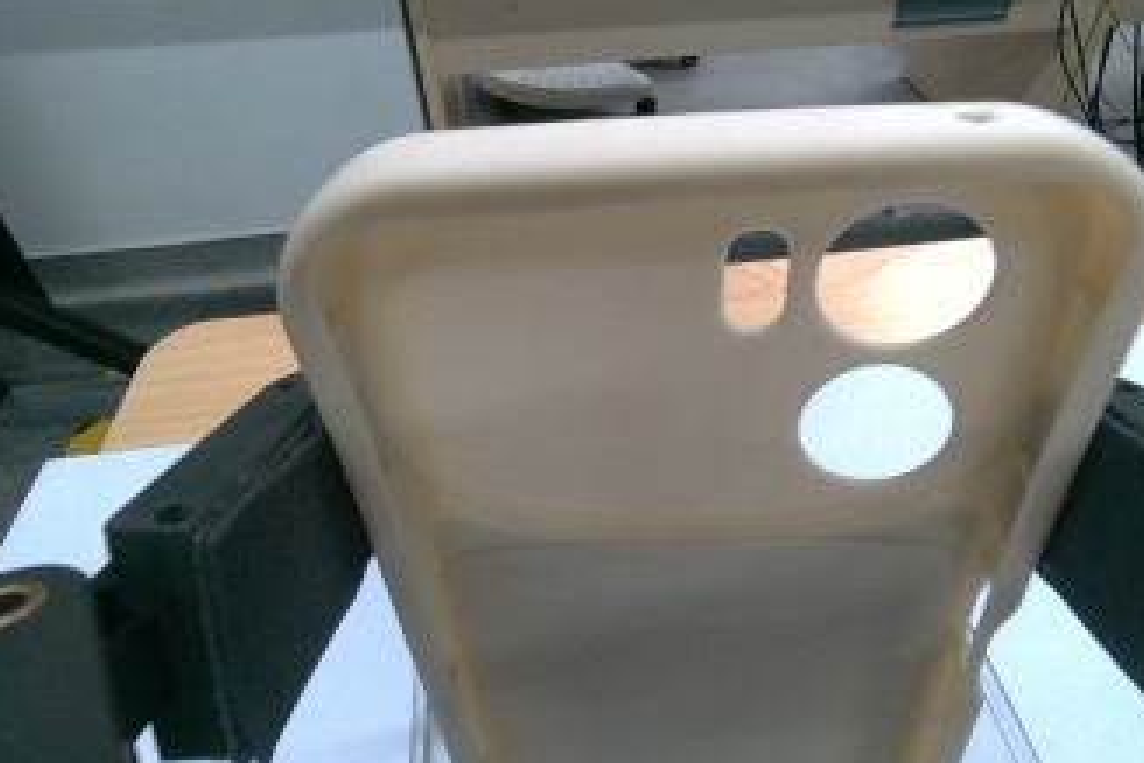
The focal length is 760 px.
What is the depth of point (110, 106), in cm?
115.7
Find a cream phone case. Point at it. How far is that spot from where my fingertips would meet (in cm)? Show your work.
Where the fingertips would meet: at (682, 403), depth ≈ 11.4 cm
Cream phone case: at (715, 442), depth ≈ 8.5 cm
Forward = object depth - fingertip depth = 8.5 - 11.4 = -2.9 cm
Right of the fingertips ≈ 0.1 cm
Down from the fingertips ≈ 0.3 cm
Straight-line distance = √(forward² + right² + down²) = √((-2.9)² + 0.1² + 0.3²) = 2.9 cm
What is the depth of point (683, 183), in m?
0.06
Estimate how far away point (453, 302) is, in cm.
7.5
